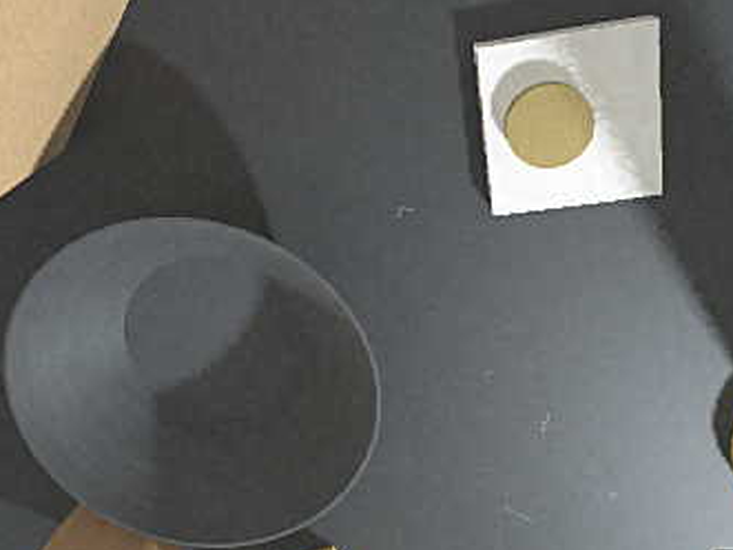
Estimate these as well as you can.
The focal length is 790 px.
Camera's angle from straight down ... 25 degrees
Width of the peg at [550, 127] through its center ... 0.035 meters
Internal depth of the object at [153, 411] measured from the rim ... 0.049 meters
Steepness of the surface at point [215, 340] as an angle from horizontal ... 0 degrees
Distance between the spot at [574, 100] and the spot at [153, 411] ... 0.246 meters
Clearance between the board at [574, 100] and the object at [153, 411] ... 0.077 meters
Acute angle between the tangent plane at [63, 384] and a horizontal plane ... 53 degrees
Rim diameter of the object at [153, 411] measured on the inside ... 0.162 meters
